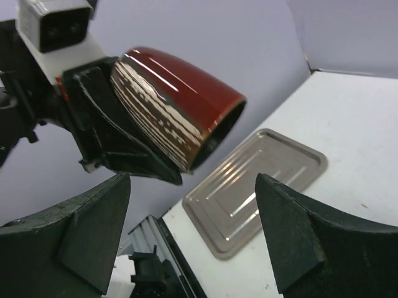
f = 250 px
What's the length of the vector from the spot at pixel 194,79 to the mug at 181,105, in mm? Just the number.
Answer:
22
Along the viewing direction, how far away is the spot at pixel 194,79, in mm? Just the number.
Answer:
160
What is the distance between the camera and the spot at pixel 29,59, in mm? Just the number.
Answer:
238
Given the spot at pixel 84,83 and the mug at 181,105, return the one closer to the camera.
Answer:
mug at 181,105
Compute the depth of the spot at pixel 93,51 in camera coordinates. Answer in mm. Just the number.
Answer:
225
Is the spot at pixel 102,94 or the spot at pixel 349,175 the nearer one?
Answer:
spot at pixel 102,94
